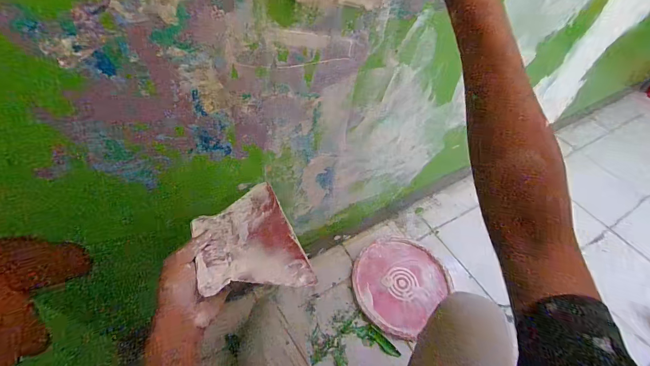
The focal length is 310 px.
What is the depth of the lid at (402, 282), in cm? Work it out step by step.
Edge pixels: (359, 254), (432, 311)
Physical size: about 27.4 cm
Apparent size = sqrt((432 - 359)^2 + (311 - 254)^2) = 93 px
Distance = focal length * physical size / apparent size = 310 * 27.4 / 93 = 91.3 cm
